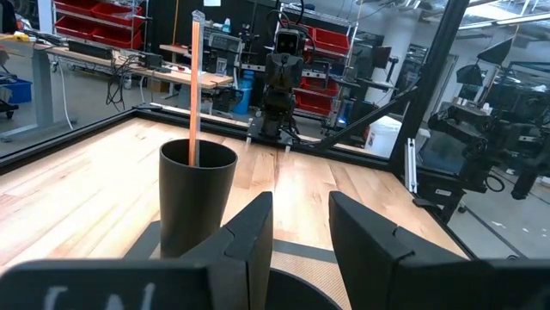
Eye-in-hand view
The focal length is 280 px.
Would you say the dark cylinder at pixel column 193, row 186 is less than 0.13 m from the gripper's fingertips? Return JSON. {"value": false}
